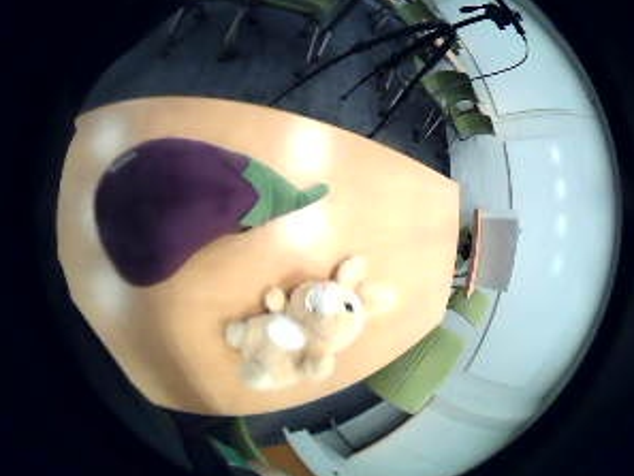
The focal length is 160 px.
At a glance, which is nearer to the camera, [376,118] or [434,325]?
[434,325]

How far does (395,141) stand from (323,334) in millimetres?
1669

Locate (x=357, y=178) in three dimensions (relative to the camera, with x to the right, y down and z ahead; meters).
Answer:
(0.051, -0.076, 0.192)

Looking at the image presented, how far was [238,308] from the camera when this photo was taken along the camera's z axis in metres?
0.147

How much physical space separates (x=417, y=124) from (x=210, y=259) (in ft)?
7.281

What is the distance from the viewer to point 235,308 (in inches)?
5.76

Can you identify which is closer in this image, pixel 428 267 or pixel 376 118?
pixel 428 267

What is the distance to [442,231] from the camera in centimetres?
33.0

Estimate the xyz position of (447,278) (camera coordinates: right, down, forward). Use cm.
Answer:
(39.1, 12.6, 38.9)

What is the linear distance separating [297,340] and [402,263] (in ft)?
0.722

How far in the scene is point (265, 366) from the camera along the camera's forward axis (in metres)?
0.100

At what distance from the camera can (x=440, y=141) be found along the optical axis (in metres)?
1.630

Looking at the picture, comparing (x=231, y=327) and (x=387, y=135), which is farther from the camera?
(x=387, y=135)

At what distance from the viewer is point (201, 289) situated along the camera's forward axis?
12.9 cm

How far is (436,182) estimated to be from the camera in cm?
29.1

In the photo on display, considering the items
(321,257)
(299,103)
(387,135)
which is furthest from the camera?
(387,135)

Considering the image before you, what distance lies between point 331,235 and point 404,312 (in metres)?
0.248

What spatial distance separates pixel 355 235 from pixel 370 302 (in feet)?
0.273

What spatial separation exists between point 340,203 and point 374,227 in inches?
2.58

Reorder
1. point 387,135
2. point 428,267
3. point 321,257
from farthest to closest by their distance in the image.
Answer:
point 387,135, point 428,267, point 321,257

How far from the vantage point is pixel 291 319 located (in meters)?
0.132

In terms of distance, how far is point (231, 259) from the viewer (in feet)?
0.459

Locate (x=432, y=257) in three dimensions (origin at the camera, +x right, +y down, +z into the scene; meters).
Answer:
(0.264, 0.046, 0.316)
